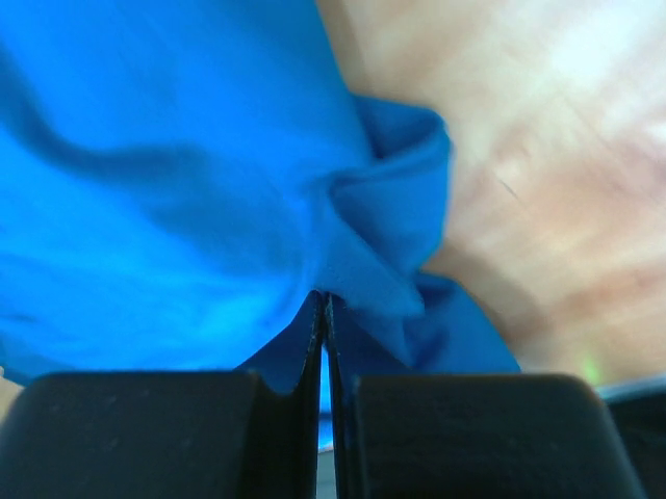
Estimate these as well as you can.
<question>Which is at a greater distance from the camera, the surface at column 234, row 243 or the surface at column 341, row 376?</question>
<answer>surface at column 234, row 243</answer>
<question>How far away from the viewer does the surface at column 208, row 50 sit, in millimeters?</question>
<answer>109</answer>
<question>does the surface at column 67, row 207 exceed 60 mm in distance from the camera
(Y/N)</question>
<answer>Y.</answer>
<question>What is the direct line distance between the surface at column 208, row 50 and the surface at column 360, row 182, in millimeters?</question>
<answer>59</answer>
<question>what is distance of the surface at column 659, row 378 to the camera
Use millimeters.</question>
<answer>194</answer>
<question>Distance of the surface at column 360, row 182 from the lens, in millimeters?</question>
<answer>132</answer>
